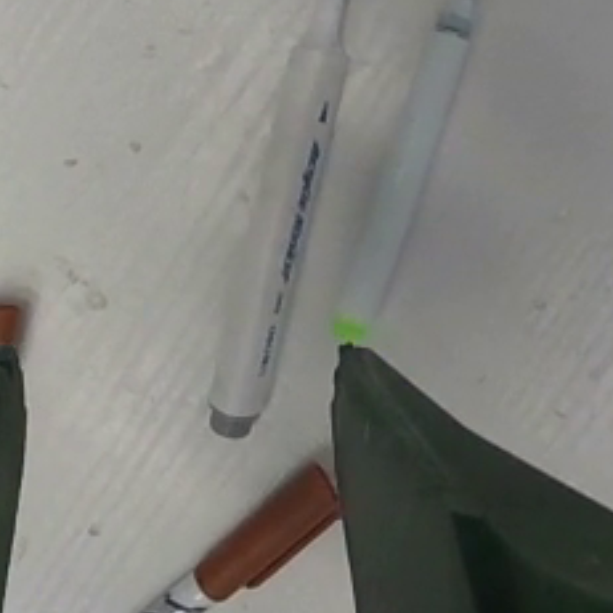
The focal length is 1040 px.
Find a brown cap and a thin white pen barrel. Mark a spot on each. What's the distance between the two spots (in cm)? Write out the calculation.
Brown cap: pixel (301, 510), depth ~ 24.3 cm
Thin white pen barrel: pixel (436, 86), depth ~ 22.7 cm
Offset in the image plane ~ 10.1 cm
Depth offset = 24.3 - 22.7 = 1.6 cm
Straight-line distance = sqrt(offset in the image plane**2 + depth offset**2) = sqrt(10.1**2 + 1.6**2) = 10.2 cm
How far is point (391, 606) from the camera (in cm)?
10.9
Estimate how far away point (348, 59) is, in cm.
23.5
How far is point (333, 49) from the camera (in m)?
0.233
